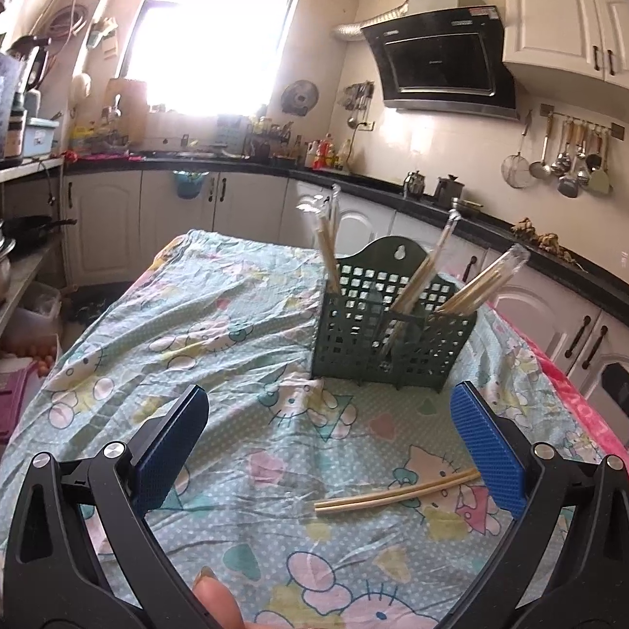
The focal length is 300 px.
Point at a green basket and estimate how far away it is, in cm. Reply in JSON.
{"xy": [356, 320], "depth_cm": 30.5}
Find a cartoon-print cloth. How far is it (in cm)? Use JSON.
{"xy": [222, 313], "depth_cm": 41.1}
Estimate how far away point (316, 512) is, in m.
0.19
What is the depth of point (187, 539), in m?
0.14
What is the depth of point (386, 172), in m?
1.71
